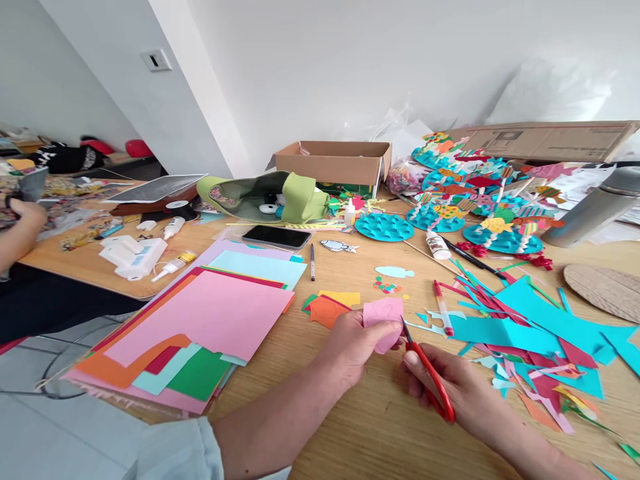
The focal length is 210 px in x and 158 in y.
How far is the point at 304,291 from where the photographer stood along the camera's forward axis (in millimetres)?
392

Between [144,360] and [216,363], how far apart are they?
0.108 meters

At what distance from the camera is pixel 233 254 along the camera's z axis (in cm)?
48.8

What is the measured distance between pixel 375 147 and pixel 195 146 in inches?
39.21

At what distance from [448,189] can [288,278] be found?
48.7cm

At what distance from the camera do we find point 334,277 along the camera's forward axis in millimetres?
417

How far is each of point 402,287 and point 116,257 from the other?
0.576 m

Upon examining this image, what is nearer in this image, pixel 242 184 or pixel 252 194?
pixel 242 184

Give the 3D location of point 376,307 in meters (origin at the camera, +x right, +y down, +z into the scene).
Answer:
(0.076, 0.121, 0.280)

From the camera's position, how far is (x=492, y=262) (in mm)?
421

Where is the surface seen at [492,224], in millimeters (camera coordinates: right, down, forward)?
(357, -43, 426)

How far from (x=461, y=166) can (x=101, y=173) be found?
70.53 inches

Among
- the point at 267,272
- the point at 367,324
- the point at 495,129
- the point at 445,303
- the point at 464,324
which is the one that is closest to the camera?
the point at 367,324

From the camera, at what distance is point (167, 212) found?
2.276 ft

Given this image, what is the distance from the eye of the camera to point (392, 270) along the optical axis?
1.385 ft

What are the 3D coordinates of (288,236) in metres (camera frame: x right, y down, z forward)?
(-0.086, -0.013, 0.578)

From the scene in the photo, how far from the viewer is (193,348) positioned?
0.313 metres

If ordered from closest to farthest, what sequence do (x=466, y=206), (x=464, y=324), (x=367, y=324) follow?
(x=367, y=324), (x=464, y=324), (x=466, y=206)

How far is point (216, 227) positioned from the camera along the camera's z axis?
631mm

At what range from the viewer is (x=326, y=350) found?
23.4 cm

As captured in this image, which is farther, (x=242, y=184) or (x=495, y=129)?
(x=495, y=129)

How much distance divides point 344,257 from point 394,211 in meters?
0.290

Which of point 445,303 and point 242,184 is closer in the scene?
point 445,303
